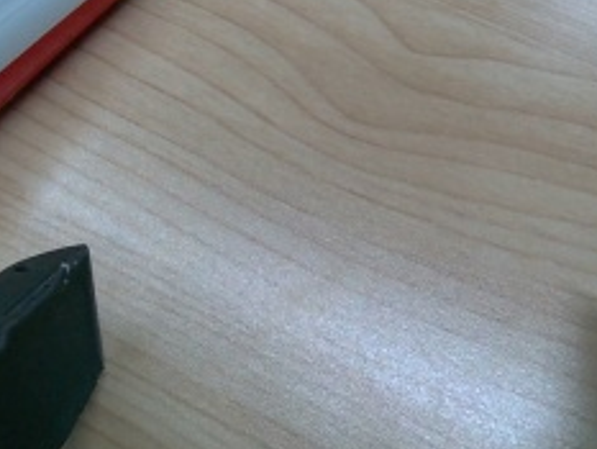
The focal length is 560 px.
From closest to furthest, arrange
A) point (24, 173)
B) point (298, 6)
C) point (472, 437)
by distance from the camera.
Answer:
point (472, 437) < point (24, 173) < point (298, 6)

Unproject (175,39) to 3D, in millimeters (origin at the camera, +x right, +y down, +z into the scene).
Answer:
(-29, -44, 135)

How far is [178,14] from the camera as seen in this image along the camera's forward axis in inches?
5.47

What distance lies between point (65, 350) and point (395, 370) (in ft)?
0.177

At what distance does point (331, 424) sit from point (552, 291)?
48mm

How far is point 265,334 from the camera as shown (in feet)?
0.331

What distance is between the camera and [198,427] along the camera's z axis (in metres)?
0.094

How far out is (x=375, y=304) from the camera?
0.337 ft

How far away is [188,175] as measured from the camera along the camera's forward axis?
117mm

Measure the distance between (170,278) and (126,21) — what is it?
2.75 inches

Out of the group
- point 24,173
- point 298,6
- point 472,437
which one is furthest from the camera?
point 298,6

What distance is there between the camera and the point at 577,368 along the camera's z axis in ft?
0.315

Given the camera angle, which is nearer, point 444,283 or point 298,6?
point 444,283

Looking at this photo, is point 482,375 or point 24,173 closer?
point 482,375

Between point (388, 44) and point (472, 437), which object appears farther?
point (388, 44)

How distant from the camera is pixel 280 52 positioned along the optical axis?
0.433 ft

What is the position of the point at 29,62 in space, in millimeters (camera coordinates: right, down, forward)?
(-57, -34, 119)

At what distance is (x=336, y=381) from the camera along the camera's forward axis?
0.097m

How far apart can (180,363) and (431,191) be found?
0.194ft

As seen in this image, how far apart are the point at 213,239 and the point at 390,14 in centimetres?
7.2

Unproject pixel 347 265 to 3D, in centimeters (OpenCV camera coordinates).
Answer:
(0.9, 0.8, 10.7)

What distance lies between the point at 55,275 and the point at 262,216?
4.6 centimetres

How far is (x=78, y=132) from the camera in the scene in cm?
12.3
